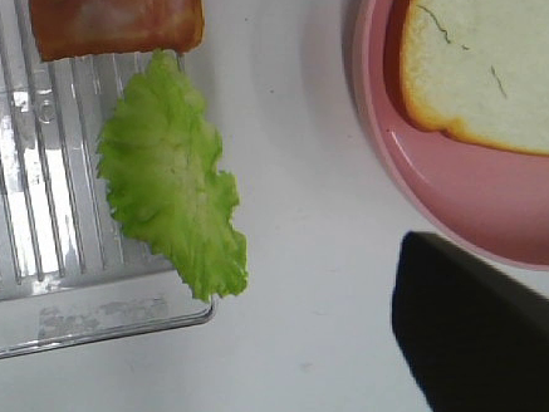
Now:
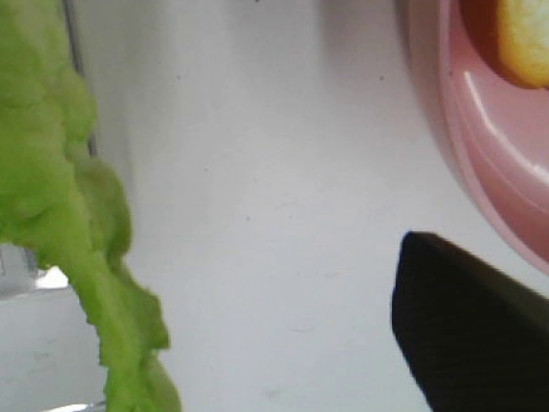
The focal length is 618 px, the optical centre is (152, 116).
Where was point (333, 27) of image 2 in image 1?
[316, 106]
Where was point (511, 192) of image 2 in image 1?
[438, 202]
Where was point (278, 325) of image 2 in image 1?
[304, 307]
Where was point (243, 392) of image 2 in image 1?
[284, 361]
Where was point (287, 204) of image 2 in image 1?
[301, 217]
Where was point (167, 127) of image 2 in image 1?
[225, 166]
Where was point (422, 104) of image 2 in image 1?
[375, 150]
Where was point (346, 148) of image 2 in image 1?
[333, 180]
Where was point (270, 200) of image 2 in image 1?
[290, 214]
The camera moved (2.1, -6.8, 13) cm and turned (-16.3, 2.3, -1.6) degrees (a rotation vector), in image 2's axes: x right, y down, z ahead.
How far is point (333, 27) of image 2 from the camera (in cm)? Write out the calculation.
Match in image 1: (316, 106)
Lens distortion: small
Corrected for the turn = (316, 106) rotated by (16.3, -2.3, 1.6) degrees = (299, -70)
Disparity in y = -70 - 27 = -97 px
Pixels from centre = -70 - 116 = -186 px
Depth = (focal length * move down - pixels from centre * move ahead) / disparity = (618 * (-6.8) - (-186) * 13) / (-97) = (-4202.4 - (-2418)) / (-97) = -1784.4 / (-97) = 18.4 cm
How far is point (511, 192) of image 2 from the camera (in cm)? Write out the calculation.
Match in image 1: (438, 202)
Lens distortion: small
Corrected for the turn = (438, 202) rotated by (16.3, -2.3, 1.6) degrees = (408, 33)
Disparity in y = 33 - 192 = -159 px
Pixels from centre = 33 - 116 = -83 px
Depth = (focal length * move down - pixels from centre * move ahead) / disparity = (618 * (-6.8) - (-83) * 13) / (-159) = (-4202.4 - (-1079)) / (-159) = -3123.4 / (-159) = 19.6 cm
